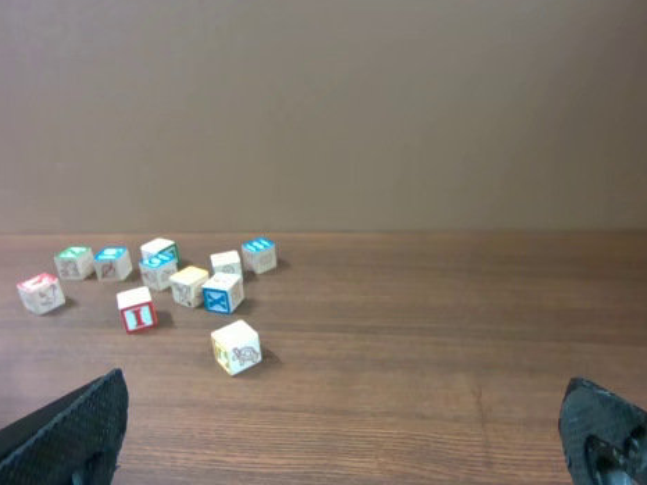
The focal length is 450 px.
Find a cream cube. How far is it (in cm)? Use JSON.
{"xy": [189, 281], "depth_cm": 46.7}
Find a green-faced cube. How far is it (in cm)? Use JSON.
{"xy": [75, 268], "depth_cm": 53.4}
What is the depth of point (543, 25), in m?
0.526
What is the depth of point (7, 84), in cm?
58.7
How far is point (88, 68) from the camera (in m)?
0.573
